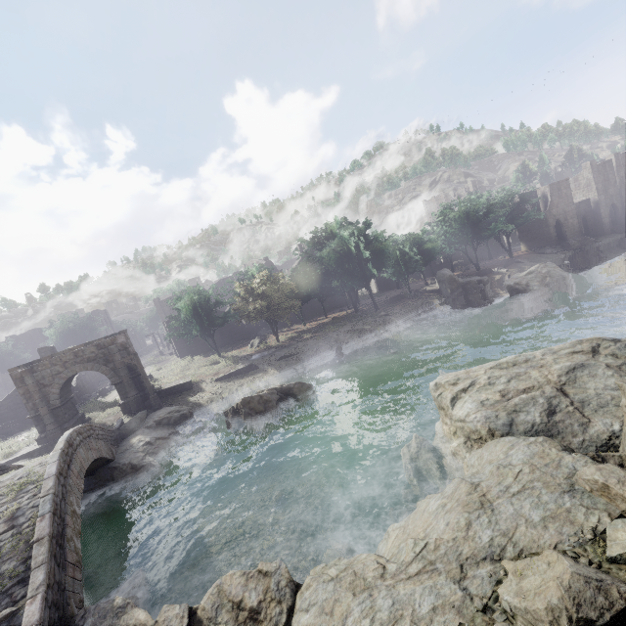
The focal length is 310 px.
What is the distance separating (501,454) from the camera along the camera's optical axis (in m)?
8.51

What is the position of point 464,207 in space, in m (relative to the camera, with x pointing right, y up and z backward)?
(22.25, 15.48, -46.09)

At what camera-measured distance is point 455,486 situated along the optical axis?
802 cm

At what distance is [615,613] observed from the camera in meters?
4.29

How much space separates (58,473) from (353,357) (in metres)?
21.6

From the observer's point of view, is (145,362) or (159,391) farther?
(145,362)

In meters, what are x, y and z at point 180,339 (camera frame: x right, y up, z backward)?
(-17.97, -3.65, -42.44)

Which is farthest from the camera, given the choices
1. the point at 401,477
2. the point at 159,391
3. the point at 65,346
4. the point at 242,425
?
the point at 65,346

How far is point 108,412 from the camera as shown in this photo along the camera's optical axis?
26250 millimetres

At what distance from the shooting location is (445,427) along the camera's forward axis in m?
12.1

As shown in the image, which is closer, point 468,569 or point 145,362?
point 468,569

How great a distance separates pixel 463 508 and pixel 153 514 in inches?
553

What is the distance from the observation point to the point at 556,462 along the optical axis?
24.6 ft

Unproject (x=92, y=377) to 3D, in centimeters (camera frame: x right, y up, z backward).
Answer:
(-3206, -931, -4550)

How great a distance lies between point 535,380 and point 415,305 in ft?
96.0

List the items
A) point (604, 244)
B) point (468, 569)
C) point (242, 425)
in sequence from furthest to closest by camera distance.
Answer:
point (604, 244) → point (242, 425) → point (468, 569)

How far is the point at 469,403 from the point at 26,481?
16.0 meters

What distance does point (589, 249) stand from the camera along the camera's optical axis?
47875mm

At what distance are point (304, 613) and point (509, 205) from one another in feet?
193

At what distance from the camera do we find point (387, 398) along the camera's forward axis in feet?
65.1

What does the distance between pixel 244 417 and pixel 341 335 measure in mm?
16373

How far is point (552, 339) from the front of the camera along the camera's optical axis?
22.2 metres

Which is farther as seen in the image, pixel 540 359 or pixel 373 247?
pixel 373 247
